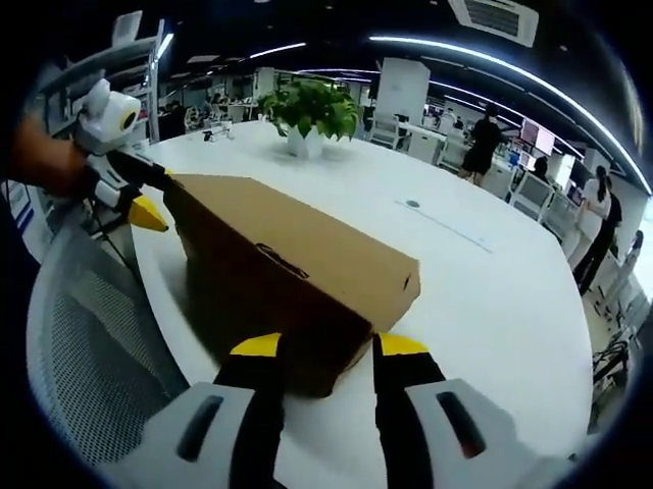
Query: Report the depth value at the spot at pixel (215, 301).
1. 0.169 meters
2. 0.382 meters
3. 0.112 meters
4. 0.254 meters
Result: 4
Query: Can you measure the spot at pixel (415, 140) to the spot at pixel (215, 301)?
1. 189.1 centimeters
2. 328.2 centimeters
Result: 2
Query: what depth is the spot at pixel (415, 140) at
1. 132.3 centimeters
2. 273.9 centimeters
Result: 2
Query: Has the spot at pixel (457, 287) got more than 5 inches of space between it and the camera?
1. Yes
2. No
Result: 1
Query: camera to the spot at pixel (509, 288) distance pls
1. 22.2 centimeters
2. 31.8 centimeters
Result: 2
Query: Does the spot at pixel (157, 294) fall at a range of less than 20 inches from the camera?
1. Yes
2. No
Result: 1
